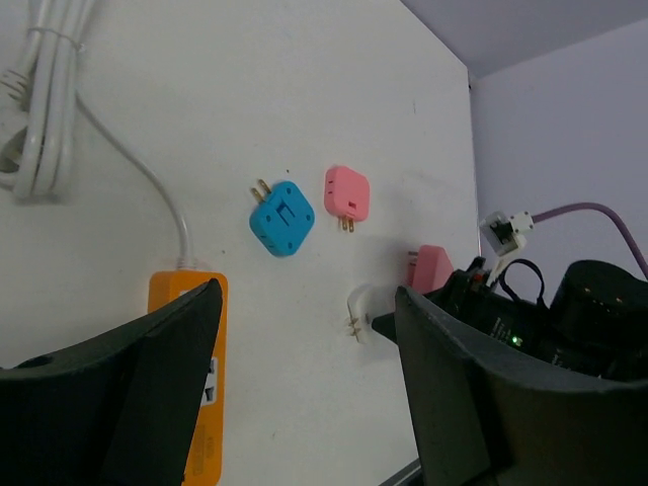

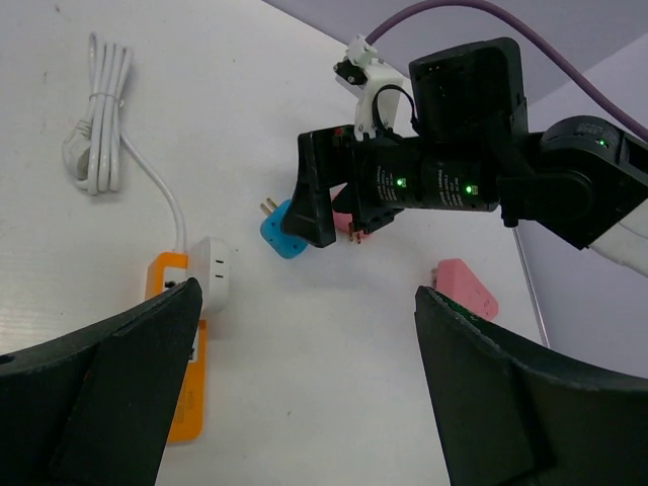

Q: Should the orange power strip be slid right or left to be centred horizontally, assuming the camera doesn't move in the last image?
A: Right
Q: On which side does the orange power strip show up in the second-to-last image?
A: Left
